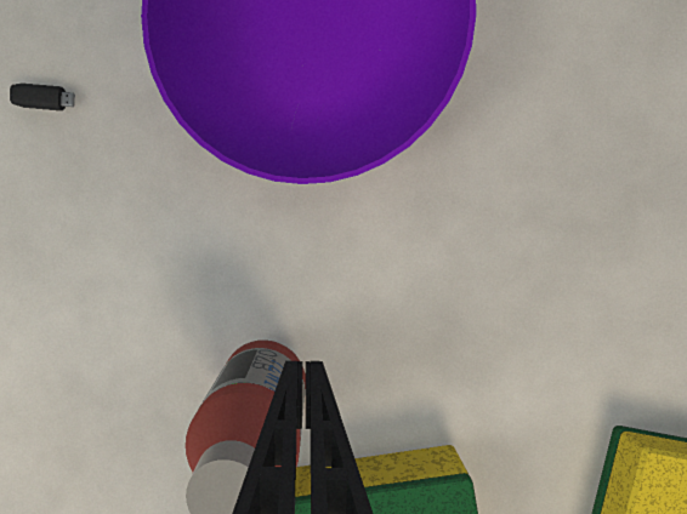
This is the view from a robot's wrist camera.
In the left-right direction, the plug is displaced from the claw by 15 cm to the left.
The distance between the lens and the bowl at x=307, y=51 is 25 cm.
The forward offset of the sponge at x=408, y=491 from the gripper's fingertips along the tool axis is 6 cm.
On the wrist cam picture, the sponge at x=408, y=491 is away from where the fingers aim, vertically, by 13 cm down.
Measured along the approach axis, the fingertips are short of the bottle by 3 cm.
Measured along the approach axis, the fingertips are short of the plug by 16 cm.
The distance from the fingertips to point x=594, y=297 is 21 cm.
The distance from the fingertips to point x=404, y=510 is 16 cm.
